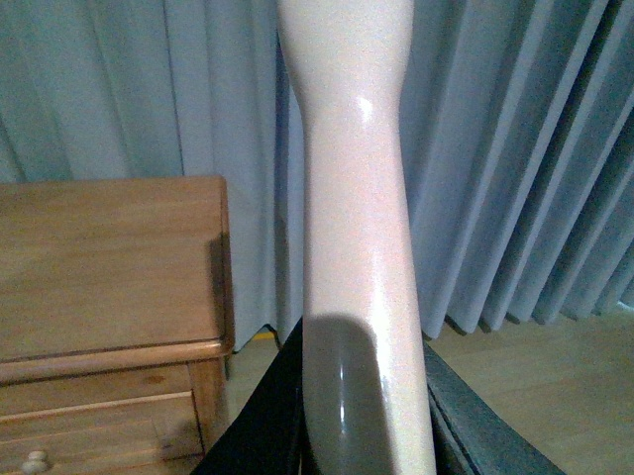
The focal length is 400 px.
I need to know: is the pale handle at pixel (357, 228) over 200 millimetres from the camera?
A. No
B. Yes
A
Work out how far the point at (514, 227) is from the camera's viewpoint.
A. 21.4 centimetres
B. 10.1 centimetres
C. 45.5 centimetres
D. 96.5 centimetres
D
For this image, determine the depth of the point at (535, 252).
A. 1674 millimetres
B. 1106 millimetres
B
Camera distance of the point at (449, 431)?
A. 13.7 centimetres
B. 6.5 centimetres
B
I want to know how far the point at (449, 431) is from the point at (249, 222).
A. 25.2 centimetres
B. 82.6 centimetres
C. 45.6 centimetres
B
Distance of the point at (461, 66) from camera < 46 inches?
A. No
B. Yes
B
